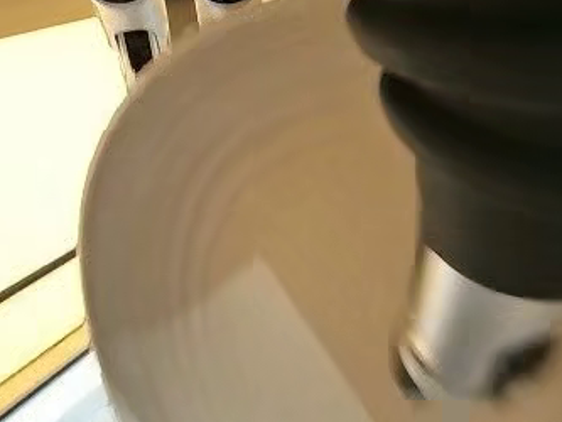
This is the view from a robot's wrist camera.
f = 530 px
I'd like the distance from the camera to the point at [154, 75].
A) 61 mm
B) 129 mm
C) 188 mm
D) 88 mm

B) 129 mm

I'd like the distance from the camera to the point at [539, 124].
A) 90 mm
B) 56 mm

B) 56 mm

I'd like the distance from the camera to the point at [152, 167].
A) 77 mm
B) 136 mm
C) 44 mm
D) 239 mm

B) 136 mm

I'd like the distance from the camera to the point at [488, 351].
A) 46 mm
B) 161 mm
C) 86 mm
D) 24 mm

C) 86 mm

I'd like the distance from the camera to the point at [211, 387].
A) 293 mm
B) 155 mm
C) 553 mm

B) 155 mm

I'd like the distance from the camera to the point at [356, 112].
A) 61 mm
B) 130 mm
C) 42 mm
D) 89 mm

B) 130 mm

